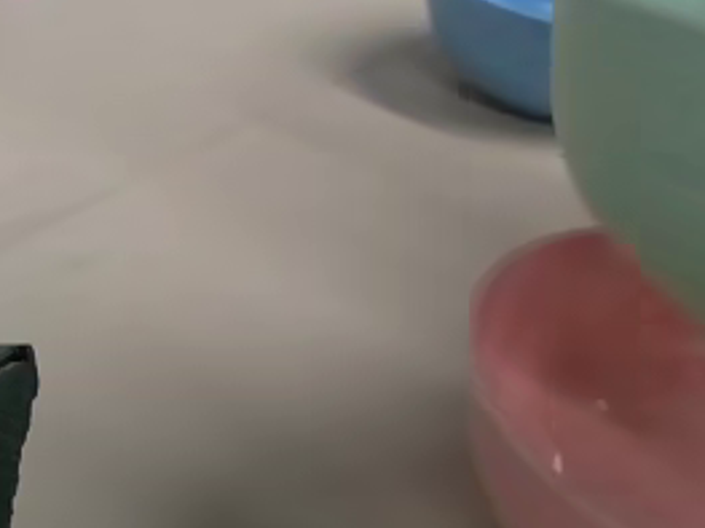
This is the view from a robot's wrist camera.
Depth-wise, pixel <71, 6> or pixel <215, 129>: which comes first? Pixel <215, 129>
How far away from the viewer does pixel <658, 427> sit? 0.285 meters
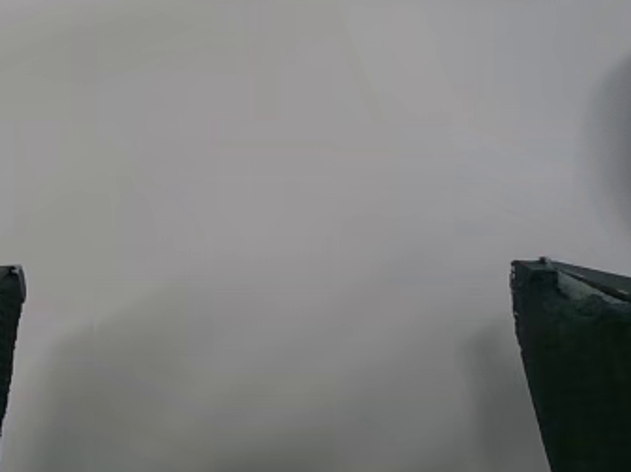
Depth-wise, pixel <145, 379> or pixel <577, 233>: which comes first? Pixel <145, 379>
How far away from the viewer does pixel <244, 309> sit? 0.134 meters
